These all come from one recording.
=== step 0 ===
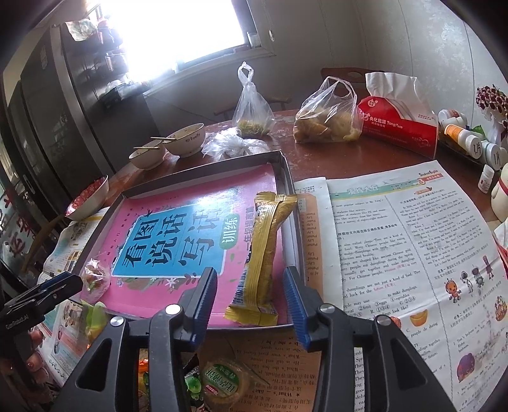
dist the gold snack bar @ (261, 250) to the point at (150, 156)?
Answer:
It's about 17.2 inches.
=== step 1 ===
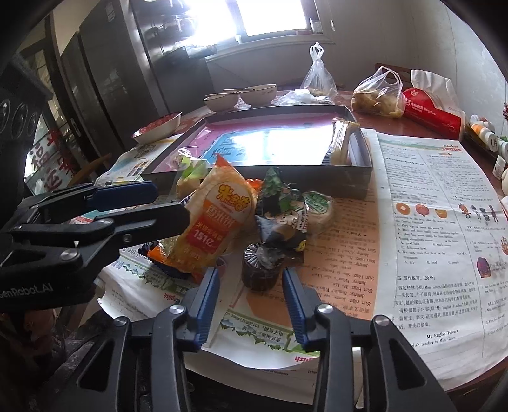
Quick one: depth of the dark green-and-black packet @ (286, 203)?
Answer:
The depth is 5.4 inches.
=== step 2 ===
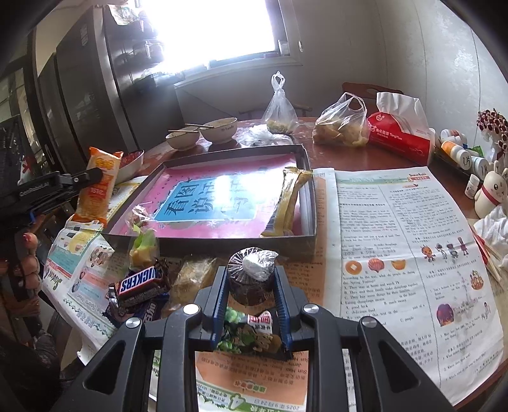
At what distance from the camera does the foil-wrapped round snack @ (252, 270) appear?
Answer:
It's about 3.9 inches away.
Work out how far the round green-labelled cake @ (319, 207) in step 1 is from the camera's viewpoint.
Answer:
It's about 6.2 inches away.
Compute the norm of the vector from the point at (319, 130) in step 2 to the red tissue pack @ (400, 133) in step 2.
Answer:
About 7.8 inches apart.
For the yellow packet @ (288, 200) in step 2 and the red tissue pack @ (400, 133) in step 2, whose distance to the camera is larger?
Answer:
The red tissue pack, I'd say.
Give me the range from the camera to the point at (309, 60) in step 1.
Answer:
Around 36.0 inches.
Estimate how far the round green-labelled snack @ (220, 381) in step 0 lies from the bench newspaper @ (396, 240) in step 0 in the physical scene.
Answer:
It's about 7.9 inches.
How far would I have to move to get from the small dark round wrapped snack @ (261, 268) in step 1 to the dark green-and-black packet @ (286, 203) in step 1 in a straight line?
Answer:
Somewhere around 1.9 inches.
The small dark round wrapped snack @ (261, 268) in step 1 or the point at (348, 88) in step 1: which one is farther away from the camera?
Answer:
The point at (348, 88) in step 1, by depth.
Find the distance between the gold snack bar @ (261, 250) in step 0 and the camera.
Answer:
5.4 inches.
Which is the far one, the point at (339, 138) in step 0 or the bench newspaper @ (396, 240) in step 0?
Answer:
The point at (339, 138) in step 0, it's more distant.
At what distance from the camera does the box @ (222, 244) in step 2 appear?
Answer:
Maybe 7.5 inches.
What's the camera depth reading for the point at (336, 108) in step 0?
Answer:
Maybe 11.6 inches.
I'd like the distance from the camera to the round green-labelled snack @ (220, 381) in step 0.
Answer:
3.7 inches or so.
